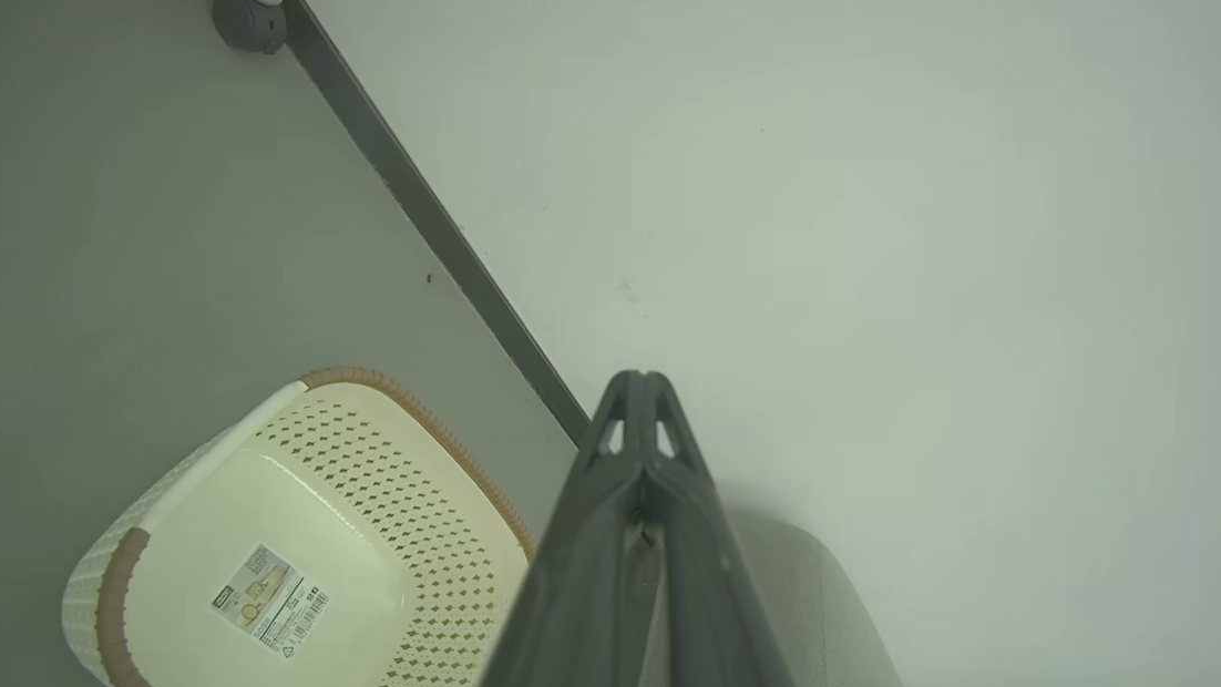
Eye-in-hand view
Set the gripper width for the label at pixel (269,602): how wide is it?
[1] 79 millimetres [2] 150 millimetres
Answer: [1] 79 millimetres
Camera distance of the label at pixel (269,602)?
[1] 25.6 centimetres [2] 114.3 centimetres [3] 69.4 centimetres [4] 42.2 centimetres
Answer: [4] 42.2 centimetres
